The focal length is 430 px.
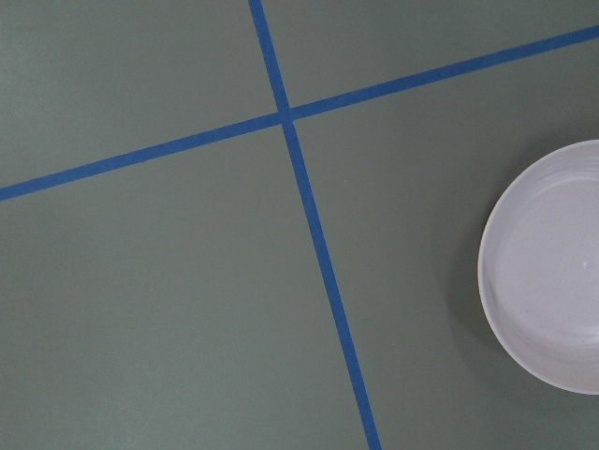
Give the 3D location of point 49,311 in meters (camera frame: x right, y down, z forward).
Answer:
(-0.209, 0.071, 0.361)

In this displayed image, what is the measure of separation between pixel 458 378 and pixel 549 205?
16.1 cm

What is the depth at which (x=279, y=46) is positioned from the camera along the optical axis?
352 mm

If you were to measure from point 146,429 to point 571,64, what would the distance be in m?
0.47

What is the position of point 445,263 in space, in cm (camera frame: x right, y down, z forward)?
(12.2, 3.1, 36.1)

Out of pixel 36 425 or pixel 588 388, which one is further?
pixel 36 425

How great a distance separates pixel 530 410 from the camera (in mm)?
367

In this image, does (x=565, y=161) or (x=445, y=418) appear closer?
(x=565, y=161)

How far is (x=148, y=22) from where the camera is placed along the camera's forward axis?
35.1 cm

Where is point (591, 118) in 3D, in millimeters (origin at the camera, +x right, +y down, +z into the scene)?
(240, -89, 355)

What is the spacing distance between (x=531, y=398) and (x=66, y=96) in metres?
0.46

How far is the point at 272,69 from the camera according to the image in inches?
13.91

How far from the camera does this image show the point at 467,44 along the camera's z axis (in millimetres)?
353

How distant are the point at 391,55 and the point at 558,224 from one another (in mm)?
193

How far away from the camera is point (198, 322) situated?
36.2 centimetres

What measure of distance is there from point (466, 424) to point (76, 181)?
38.4 centimetres

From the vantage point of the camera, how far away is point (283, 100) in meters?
0.35

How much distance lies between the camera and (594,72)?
1.161ft

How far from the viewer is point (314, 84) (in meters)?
0.35

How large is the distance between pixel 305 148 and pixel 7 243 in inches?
10.20
